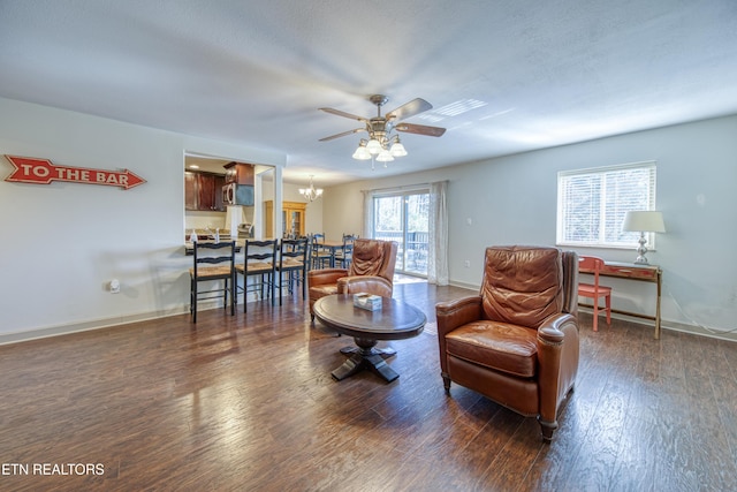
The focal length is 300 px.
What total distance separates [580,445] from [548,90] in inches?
110

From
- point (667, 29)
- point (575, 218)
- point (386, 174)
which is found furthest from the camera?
point (386, 174)

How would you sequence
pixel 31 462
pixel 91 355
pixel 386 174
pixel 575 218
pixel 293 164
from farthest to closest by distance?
pixel 386 174 → pixel 293 164 → pixel 575 218 → pixel 91 355 → pixel 31 462

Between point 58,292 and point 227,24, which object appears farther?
point 58,292

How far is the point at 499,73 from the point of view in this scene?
8.07 ft

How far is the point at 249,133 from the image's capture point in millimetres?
4109

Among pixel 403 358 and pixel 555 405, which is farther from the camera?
pixel 403 358

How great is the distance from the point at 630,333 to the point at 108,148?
6.64 m

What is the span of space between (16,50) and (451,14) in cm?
304

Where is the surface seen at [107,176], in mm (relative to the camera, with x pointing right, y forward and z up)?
(-3124, 3625, 828)

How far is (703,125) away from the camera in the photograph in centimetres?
350

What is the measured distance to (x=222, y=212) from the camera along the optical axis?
708 cm

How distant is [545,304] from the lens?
7.55ft

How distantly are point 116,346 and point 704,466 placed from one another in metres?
4.61

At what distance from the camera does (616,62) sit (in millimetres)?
2299

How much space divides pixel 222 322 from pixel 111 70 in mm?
2779

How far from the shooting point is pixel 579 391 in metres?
2.35

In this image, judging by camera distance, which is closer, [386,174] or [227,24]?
[227,24]

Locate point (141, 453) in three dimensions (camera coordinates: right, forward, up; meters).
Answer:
(-1.26, 1.67, -1.15)

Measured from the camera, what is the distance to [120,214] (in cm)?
377

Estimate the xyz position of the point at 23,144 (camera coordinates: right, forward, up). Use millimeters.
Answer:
(-3650, 3203, 1073)

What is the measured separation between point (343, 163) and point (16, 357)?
5016mm

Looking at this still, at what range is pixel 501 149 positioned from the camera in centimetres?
489
